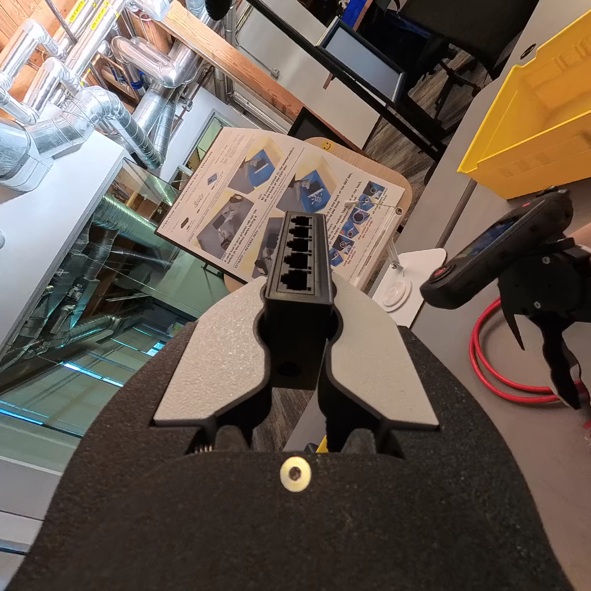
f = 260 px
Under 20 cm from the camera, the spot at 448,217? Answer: No
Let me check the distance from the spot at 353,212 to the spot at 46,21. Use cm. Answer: 352.4 cm
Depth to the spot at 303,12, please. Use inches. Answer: 177.5 in
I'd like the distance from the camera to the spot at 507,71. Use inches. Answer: 26.5 in
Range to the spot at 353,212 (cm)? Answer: 45.7 cm
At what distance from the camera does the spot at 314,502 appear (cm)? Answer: 4.6 cm
